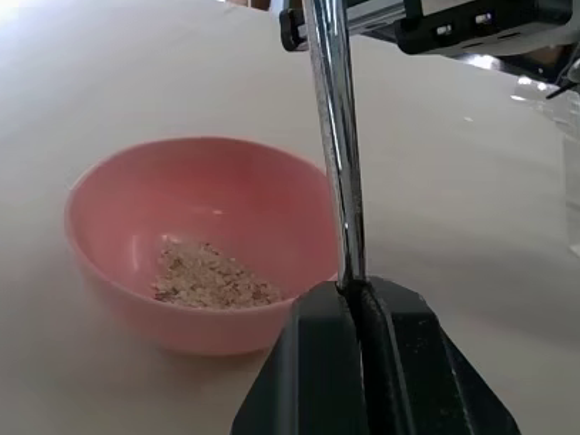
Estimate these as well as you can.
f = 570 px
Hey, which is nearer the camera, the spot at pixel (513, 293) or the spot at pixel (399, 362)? spot at pixel (399, 362)
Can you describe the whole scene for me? A dark gripper is holding a shiny metal utensil or rod over a pale tabletop. Nearby sits a rounded container with some dry, crumbly food in the bottom. Parts of some black and grey equipment and a clear object show near the upper right and right edges.
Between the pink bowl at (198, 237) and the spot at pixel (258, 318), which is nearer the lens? spot at pixel (258, 318)
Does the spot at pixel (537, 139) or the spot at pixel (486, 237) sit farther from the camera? spot at pixel (537, 139)
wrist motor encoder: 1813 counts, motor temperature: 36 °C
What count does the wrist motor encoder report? 1813 counts
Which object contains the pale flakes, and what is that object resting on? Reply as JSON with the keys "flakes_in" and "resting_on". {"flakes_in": "pink bowl", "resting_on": "pale tabletop"}
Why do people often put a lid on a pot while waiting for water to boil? A lid traps heat and steam, so the water boils sooner.
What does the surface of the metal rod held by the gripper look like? It is shiny and silvery, with bright reflections running along its length.
